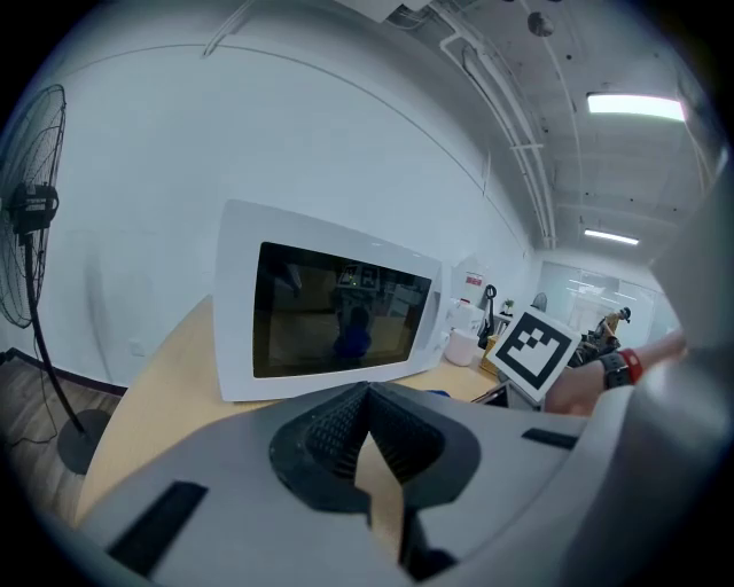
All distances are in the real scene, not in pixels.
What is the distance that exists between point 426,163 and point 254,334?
1.643 m

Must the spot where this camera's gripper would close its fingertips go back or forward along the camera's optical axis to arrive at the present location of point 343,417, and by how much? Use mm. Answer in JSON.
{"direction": "back", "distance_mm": 32}

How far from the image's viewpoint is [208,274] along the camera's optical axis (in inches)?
25.63

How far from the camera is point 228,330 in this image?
159mm

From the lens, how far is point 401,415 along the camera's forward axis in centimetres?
7.3

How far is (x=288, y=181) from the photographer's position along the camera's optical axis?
0.752 metres

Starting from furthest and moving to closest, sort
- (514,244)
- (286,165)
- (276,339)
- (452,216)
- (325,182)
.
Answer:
(514,244), (452,216), (325,182), (286,165), (276,339)

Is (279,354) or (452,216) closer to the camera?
(279,354)

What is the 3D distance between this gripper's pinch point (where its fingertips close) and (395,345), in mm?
201

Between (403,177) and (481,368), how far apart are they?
1.275 meters

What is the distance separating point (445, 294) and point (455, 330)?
25.5cm

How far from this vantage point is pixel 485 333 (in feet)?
7.321

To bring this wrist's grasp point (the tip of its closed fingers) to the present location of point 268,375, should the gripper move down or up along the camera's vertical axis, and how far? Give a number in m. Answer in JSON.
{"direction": "down", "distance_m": 0.049}

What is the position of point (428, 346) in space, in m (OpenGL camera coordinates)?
(0.120, -0.099, -0.324)

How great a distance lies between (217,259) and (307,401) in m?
0.159

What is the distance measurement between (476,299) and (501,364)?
1.819 m

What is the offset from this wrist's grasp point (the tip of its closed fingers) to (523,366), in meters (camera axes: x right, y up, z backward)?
(0.127, -0.007, -0.004)

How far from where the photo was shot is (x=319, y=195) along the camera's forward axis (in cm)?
85.4

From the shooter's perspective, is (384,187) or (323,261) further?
(384,187)

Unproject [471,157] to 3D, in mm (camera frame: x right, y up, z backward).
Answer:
(1204, 1608, -1501)

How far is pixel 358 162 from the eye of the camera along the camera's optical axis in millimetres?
914

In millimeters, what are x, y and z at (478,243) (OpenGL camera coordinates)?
(1343, 642, -1838)

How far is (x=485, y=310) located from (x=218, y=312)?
2.847 metres

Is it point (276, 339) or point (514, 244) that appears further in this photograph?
point (514, 244)

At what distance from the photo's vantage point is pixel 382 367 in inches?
11.82

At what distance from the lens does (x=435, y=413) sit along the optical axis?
6.7 cm

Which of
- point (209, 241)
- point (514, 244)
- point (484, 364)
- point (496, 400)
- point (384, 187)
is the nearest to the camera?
point (496, 400)
